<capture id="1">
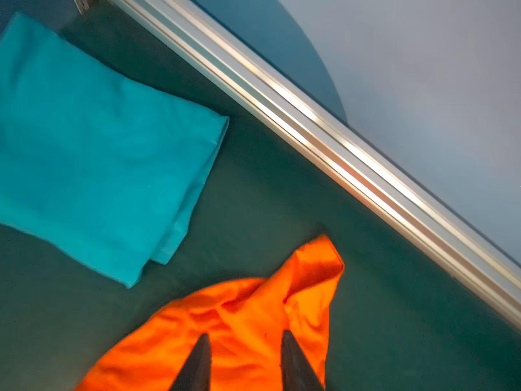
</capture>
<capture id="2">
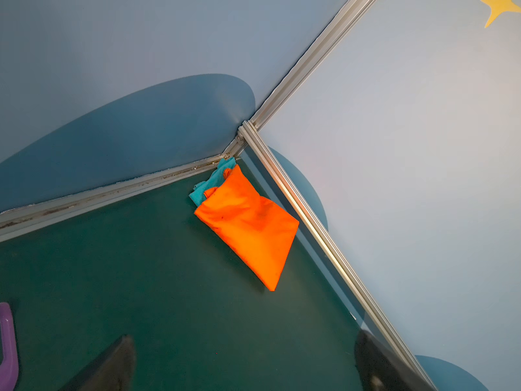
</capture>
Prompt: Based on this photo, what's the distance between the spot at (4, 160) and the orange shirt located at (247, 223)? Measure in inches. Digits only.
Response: 13.8

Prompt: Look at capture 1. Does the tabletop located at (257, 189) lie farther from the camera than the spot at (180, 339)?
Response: Yes

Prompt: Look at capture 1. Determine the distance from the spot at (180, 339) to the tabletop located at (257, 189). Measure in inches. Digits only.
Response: 6.7

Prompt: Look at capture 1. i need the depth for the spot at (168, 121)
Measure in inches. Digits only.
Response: 9.2

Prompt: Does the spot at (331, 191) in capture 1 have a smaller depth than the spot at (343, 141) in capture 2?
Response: Yes

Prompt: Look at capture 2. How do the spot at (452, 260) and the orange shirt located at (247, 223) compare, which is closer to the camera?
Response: orange shirt located at (247, 223)

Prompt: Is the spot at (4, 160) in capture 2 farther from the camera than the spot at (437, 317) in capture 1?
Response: No

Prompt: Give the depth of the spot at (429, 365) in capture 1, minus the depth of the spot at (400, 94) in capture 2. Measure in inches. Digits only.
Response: -8.1

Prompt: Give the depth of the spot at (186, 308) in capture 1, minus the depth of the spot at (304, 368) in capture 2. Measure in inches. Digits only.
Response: -8.3

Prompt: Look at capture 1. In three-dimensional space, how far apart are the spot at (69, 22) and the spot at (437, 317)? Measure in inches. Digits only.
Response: 21.9

